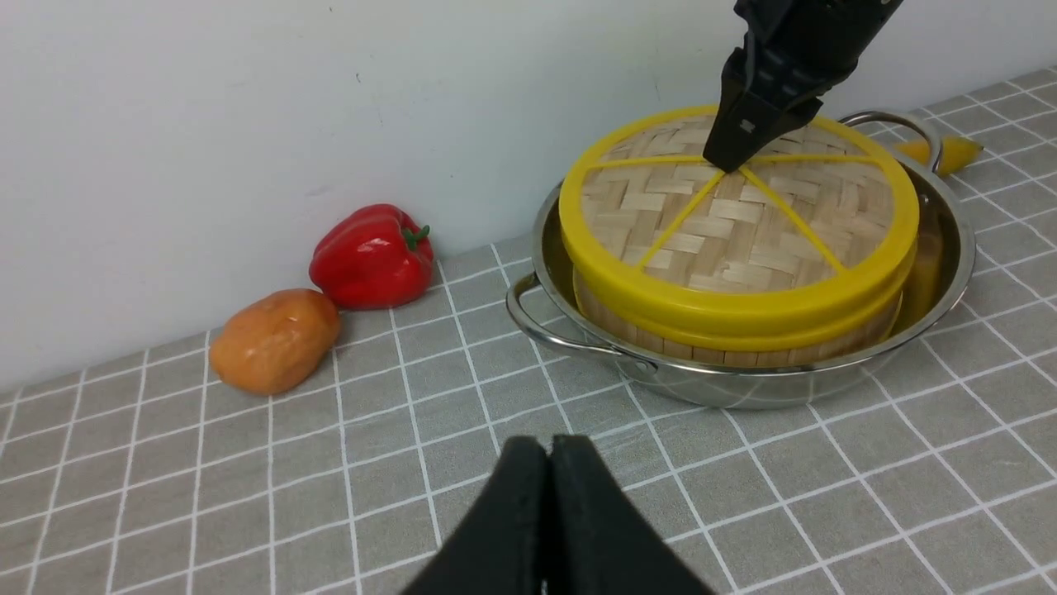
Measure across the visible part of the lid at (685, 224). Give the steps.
Real size ≈ 20.8 cm
Edge pixels: (559, 211), (913, 248)
Apparent size = √((913 - 559)² + (248 - 211)²) = 356 px
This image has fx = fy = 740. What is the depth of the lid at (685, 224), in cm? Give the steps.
Distance = focal length × real size / apparent size = 740 × 20.8 / 356 = 43.2 cm
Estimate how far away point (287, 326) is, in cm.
50.4
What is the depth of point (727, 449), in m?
0.439
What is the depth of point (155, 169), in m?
0.512
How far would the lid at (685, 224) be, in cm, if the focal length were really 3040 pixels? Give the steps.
Distance = focal length × real size / apparent size = 3040 × 20.8 / 356 = 177.6 cm
